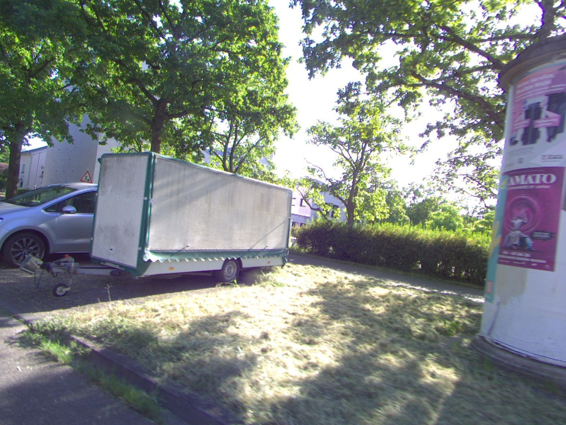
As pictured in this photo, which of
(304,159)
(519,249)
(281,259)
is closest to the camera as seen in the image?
(519,249)

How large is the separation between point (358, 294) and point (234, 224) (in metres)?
3.20

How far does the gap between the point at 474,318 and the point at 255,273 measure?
15.7 ft

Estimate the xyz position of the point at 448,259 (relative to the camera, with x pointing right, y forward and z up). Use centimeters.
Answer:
(688, 1447, -187)

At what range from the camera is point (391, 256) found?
15.6 metres

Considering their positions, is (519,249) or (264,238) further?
(264,238)

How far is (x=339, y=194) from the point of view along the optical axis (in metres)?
17.4

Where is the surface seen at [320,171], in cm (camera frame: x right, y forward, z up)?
(203, 1887, 212)

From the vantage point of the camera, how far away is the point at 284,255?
892 centimetres

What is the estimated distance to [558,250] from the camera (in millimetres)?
4117

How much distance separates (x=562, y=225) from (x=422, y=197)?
66070mm

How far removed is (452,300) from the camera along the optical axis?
8.67 meters

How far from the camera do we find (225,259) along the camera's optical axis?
7.18 m

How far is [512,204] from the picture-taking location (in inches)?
180

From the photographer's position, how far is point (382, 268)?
50.7 ft

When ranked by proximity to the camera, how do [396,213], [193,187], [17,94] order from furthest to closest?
[396,213], [17,94], [193,187]

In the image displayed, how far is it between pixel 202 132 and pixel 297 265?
905 centimetres

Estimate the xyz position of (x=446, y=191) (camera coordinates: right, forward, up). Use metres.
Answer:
(7.71, 16.49, 0.95)

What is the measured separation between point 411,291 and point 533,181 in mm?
5601

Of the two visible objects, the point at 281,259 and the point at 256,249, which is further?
the point at 281,259

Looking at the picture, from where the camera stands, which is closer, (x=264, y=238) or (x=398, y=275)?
(x=264, y=238)

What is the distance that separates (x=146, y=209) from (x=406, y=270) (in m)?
12.8

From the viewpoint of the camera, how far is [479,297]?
10.9 metres
